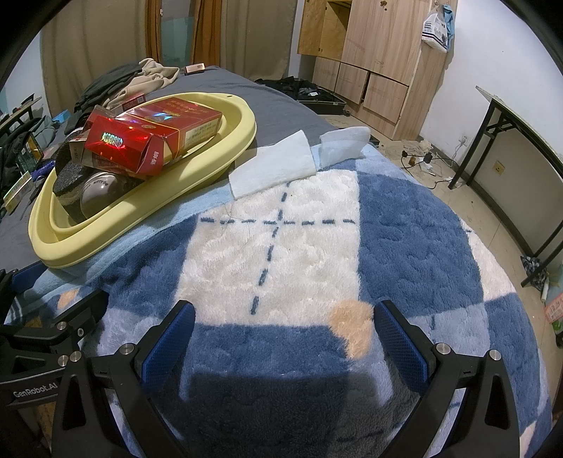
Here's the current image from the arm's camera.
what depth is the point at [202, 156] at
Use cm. 16.8
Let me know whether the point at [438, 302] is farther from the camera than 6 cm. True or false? True.
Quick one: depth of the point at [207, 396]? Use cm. 9.1
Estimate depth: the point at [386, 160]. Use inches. 8.6
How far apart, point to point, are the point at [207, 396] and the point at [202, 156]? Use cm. 17.2
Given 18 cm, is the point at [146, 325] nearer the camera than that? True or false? True.
